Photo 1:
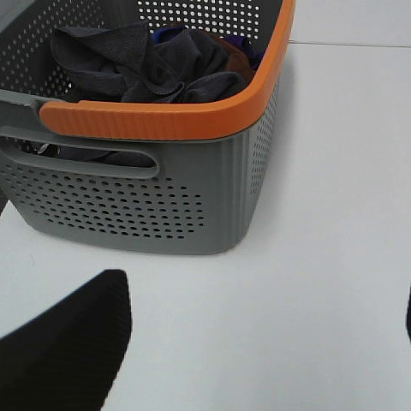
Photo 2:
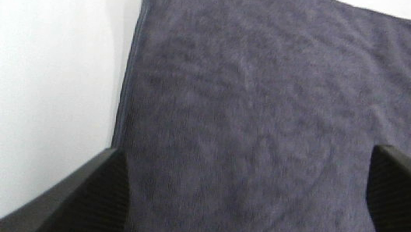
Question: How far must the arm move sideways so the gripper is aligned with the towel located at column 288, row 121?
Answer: 3.7 cm right

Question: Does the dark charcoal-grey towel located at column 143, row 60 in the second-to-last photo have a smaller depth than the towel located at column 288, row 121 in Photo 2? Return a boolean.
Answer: false

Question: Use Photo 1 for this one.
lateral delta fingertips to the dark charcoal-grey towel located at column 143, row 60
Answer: 12.2 cm left

